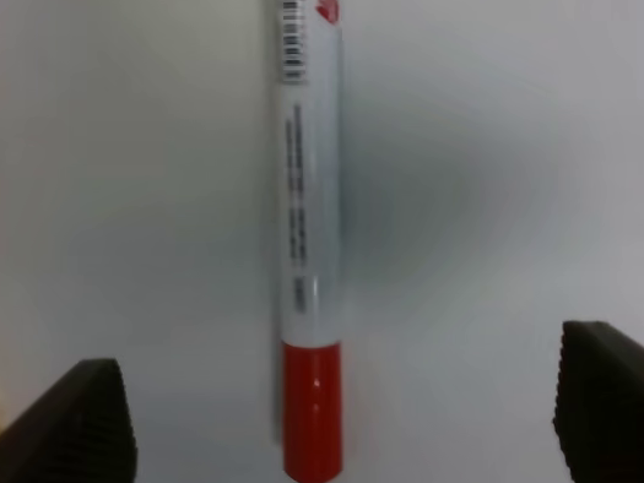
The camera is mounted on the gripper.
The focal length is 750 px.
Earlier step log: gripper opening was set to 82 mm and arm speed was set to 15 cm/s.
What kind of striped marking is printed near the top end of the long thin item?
a barcode
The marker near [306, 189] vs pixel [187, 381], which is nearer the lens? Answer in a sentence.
The marker near [306, 189] is closest.
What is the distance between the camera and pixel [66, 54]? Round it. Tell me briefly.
About 19cm from the camera.
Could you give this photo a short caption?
A white marker with a red end lies on a pale grey surface between two dark gripper fingers.
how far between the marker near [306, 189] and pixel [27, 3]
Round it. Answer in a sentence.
They're about 9cm apart.
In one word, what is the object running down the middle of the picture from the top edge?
Marker
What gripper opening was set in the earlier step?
82 mm
